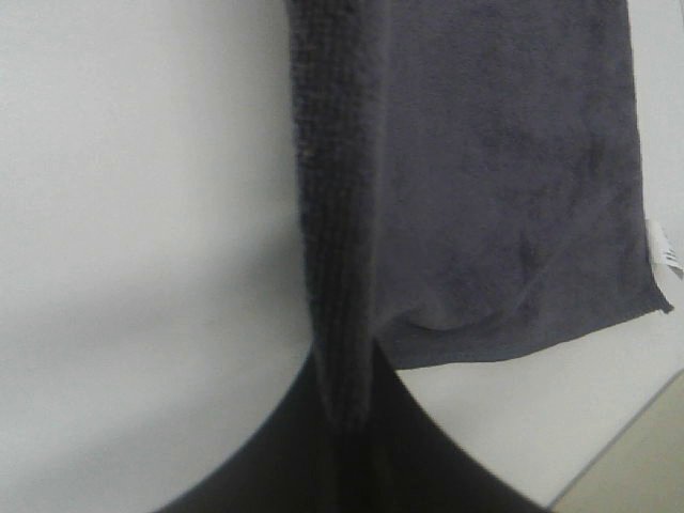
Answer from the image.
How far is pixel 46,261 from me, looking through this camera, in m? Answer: 0.158 m.
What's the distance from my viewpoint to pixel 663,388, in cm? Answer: 31.5 cm.
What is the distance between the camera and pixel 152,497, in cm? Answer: 17.7 cm.
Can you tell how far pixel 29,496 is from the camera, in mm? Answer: 160 mm.
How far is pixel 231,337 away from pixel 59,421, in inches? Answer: 2.2 in.
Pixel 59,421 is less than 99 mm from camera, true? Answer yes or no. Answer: No.
